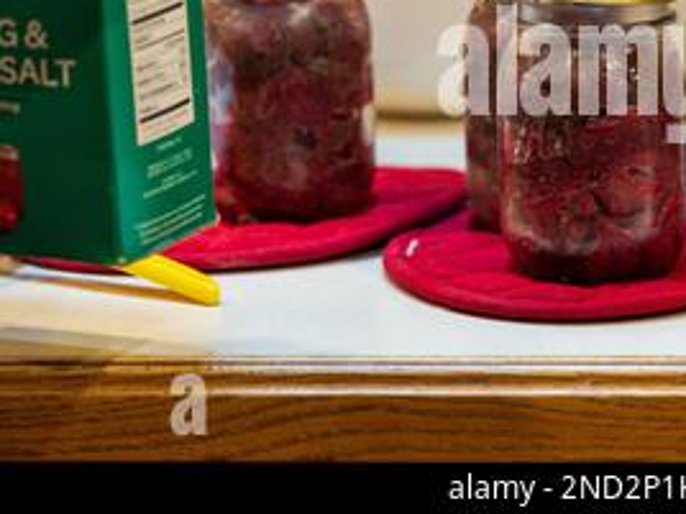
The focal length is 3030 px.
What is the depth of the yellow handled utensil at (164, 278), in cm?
132.5
